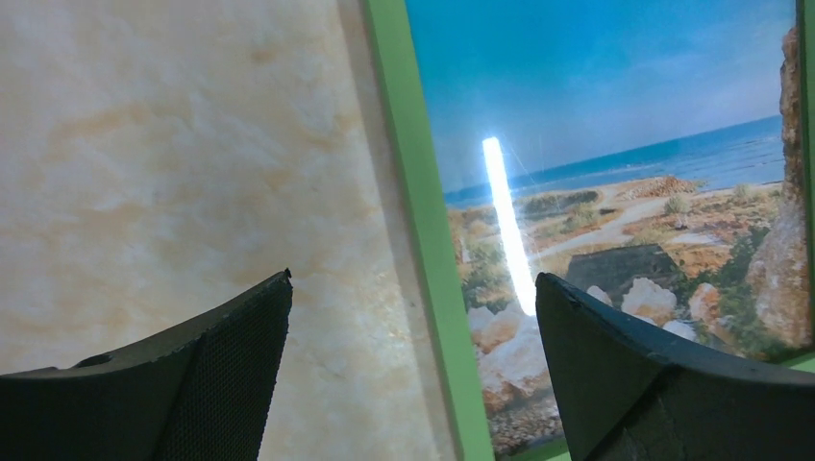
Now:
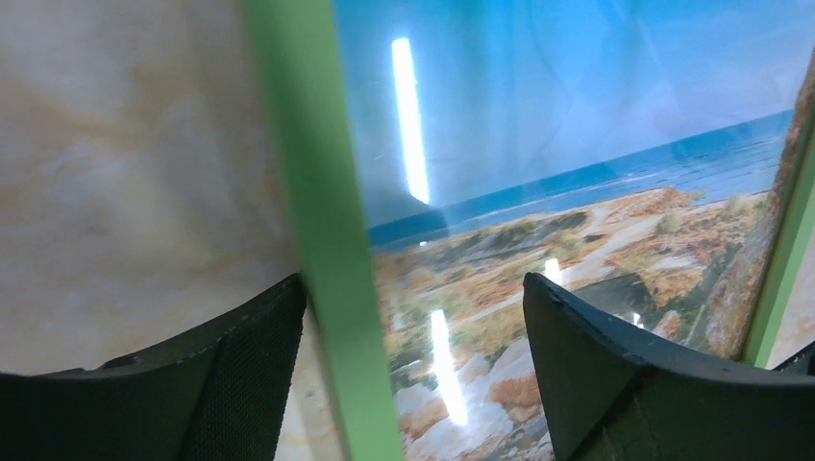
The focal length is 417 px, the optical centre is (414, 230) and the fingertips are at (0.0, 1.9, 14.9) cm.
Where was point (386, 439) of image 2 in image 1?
[463, 349]
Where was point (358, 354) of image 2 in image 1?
[443, 279]
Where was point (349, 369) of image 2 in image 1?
[438, 288]
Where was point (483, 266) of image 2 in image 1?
[522, 224]
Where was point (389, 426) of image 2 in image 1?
[465, 338]
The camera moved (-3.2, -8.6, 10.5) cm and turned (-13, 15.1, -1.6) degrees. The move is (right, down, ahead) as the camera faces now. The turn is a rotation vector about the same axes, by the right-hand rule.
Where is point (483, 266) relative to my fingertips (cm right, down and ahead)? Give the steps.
Match in image 1: (522, 224)
Lens distortion: small
Corrected for the turn = (522, 224) rotated by (13, -15.1, 1.6) degrees = (412, 130)
Shift in y = 130 − 266 = -136 px
Pixels from centre = 130 − 230 = -100 px
Depth = (focal length × move down − pixels from centre × move ahead) / shift = (417 × (-8.6) − (-100) × 10.5) / (-136) = (-3586.2 − (-1050)) / (-136) = -2536.2 / (-136) = 18.6 cm
Right of the camera = (x − centre x) × depth / focal length = (483 − 414) × 18.6 / 417 = 3.1 cm
Down from the camera = (y − centre y) × depth / focal length = (266 − 230) × 18.6 / 417 = 1.6 cm
Offset = (right, down, depth) − fingertips = (3.1, 1.6, 18.6) − (0.0, 1.9, 14.9) = (3.1, -0.3, 3.7) cm
Between the fingers? no
